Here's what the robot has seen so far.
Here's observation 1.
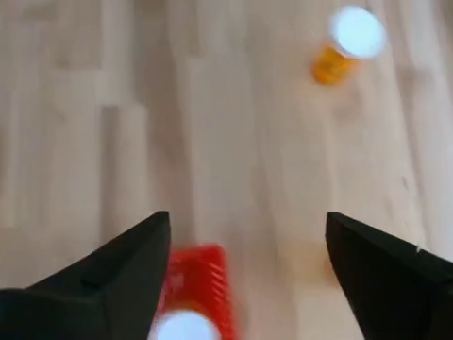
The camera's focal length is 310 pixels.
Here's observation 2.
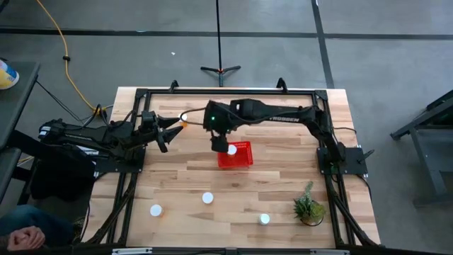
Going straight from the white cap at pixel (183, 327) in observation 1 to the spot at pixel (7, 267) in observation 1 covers 174 mm.
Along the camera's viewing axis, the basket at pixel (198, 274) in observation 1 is 238 mm out.
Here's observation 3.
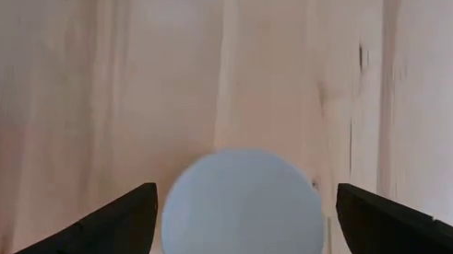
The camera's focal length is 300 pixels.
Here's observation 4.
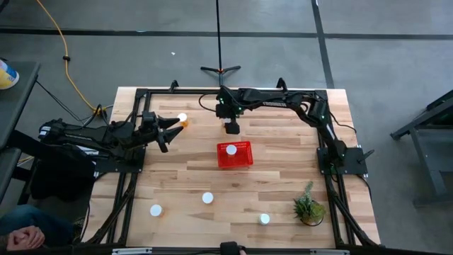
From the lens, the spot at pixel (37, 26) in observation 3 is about 147 mm away.
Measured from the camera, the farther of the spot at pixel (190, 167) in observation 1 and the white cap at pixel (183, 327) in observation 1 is the spot at pixel (190, 167) in observation 1.
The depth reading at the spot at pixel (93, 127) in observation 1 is 289 mm.
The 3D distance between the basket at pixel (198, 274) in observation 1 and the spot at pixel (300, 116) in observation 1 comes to 180 mm.
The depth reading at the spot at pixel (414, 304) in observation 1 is 64 mm.
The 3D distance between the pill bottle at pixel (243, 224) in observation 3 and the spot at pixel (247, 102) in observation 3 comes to 86 mm.
